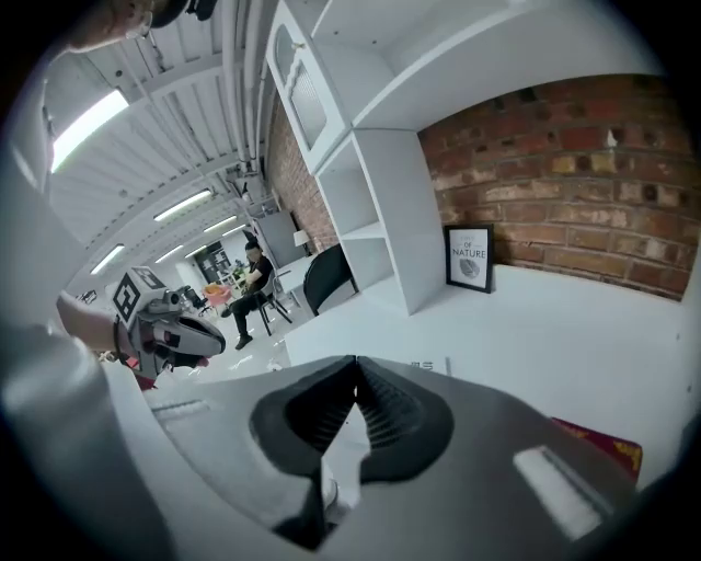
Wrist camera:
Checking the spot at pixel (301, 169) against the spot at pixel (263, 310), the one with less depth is the spot at pixel (301, 169).
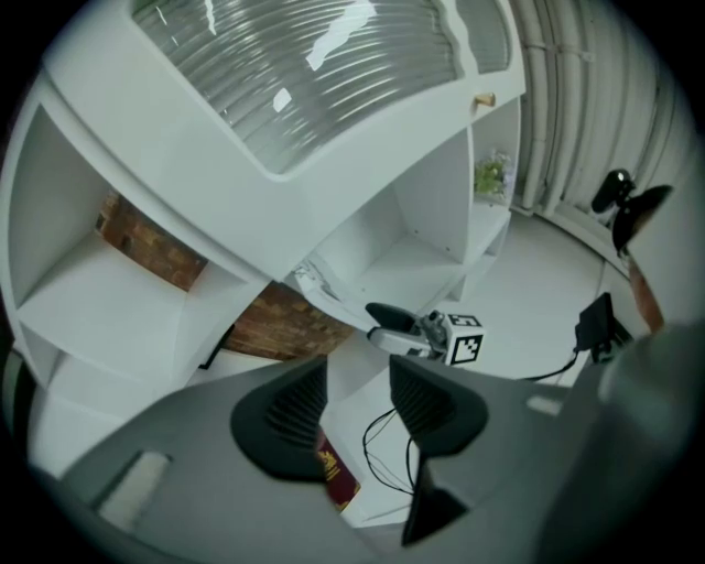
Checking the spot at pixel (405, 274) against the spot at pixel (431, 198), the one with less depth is the spot at pixel (431, 198).
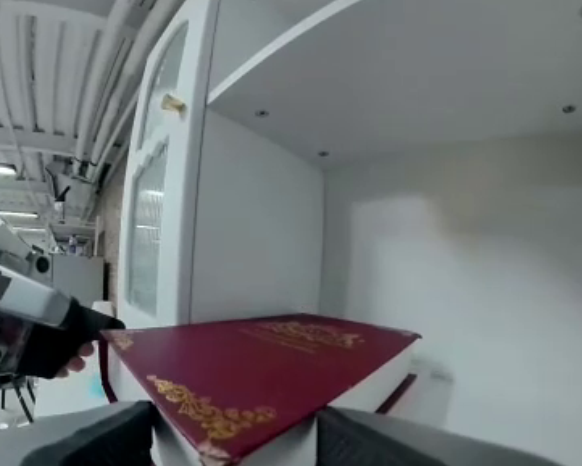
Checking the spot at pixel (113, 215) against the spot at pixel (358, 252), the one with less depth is the spot at pixel (358, 252).
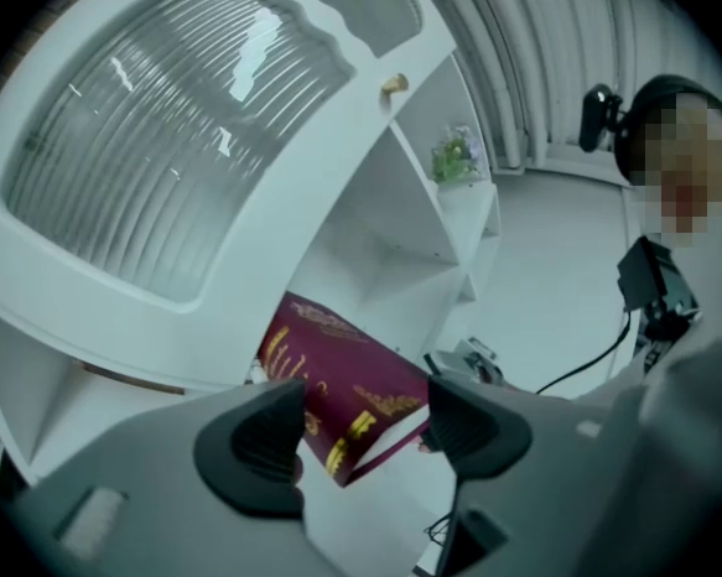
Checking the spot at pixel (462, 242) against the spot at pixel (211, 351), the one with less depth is the spot at pixel (211, 351).
